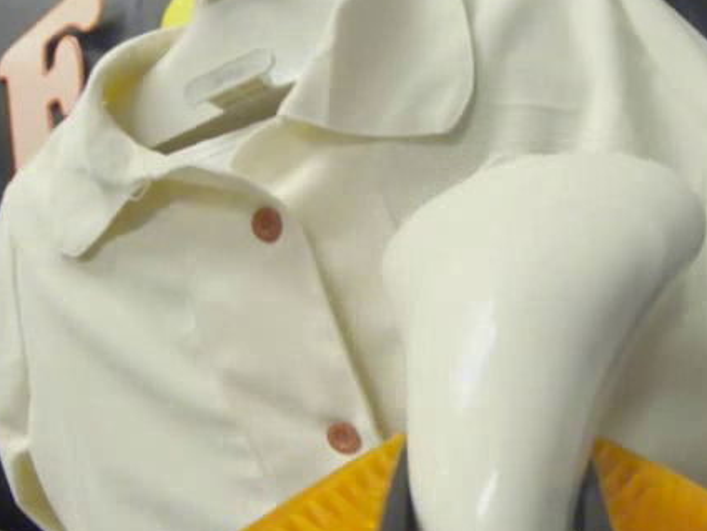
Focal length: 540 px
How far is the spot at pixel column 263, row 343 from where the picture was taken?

That's 19.9 cm.

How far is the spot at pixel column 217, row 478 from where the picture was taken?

That's 20.4 cm.

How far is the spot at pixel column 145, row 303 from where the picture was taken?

That's 21.8 cm.

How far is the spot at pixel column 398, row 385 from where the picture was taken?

That's 19.1 cm.

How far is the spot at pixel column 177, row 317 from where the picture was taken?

That's 21.3 cm.

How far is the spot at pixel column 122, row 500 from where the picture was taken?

That's 21.5 cm.

